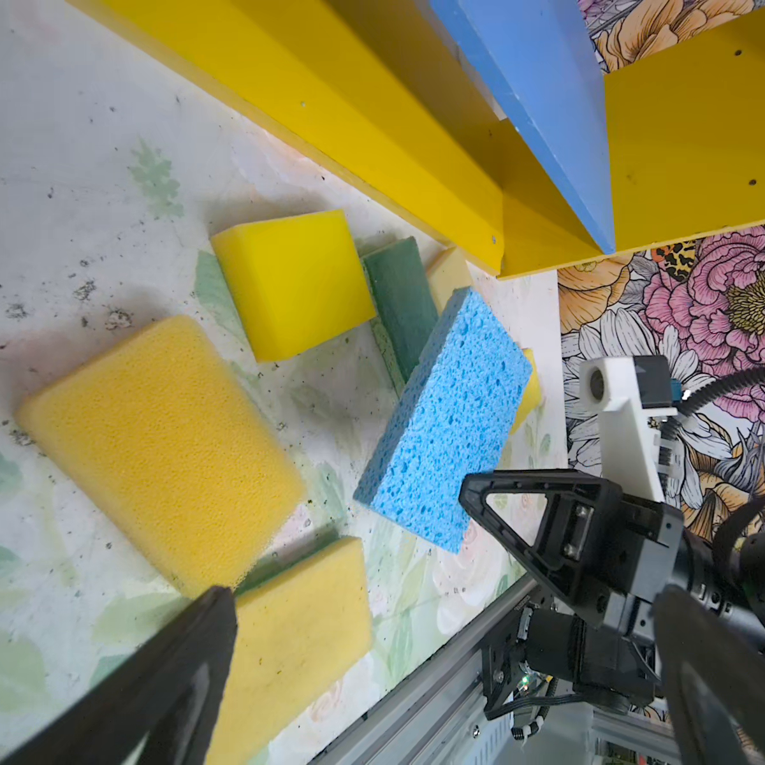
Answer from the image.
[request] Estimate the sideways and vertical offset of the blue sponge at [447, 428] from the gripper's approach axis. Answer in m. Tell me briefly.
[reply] You'd move 0.002 meters to the right and 0.041 meters down.
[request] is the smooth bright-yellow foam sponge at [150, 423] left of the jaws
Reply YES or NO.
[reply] YES.
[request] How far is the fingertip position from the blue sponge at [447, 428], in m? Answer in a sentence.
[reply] From the end effector fingertips to the blue sponge at [447, 428] it is 0.136 meters.
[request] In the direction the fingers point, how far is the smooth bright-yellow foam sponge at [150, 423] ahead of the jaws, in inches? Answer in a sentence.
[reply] Moving straight along its axis, the tool tip reaches the level of the smooth bright-yellow foam sponge at [150, 423] after 3.6 inches.
